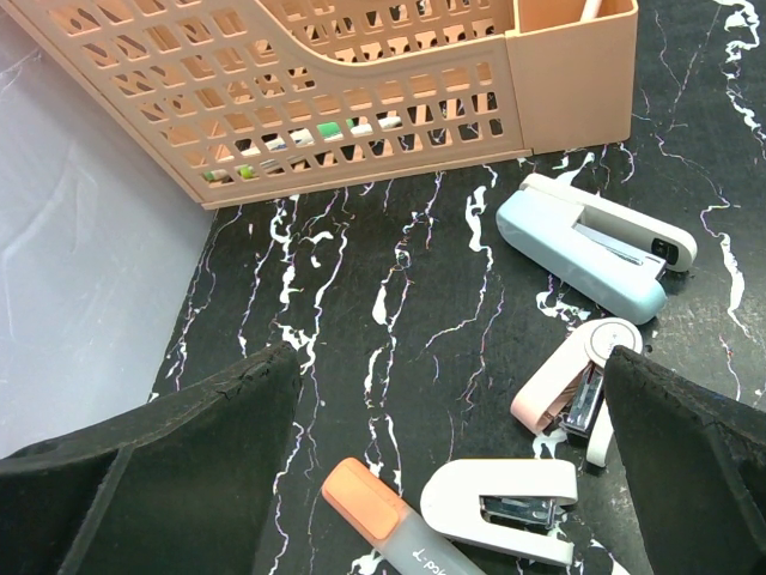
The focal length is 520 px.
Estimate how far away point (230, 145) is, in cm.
34.3
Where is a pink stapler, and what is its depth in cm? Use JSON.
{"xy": [558, 398], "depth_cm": 24.5}
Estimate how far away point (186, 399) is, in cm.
9.7
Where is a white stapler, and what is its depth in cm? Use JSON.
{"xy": [607, 248], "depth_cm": 27.1}
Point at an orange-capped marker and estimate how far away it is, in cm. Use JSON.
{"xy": [413, 548], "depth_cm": 22.5}
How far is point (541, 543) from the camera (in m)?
0.21
